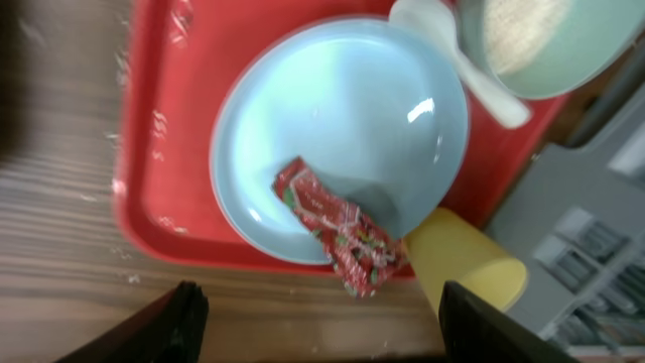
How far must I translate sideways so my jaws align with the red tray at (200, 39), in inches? About 2.7 inches left, I think.
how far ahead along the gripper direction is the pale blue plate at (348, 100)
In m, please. 0.153 meters more.
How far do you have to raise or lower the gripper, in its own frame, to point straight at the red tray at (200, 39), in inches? The TCP, moving up or down in the gripper's own frame to center on the red tray at (200, 39), needs to go 2.5 inches up.
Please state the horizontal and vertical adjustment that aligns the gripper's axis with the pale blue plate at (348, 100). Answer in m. To line the gripper up with the pale blue plate at (348, 100) in its own frame, it should move 0.018 meters right and 0.025 meters up.
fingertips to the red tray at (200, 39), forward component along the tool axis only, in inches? About 5.1 inches, forward only.
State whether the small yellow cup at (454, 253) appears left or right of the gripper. Right, I think.
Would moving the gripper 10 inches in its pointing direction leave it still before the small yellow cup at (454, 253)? Nope
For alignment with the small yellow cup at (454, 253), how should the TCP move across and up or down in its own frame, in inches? The sideways and vertical offset from the gripper's axis to the small yellow cup at (454, 253) is 3.9 inches right and 3.2 inches down.
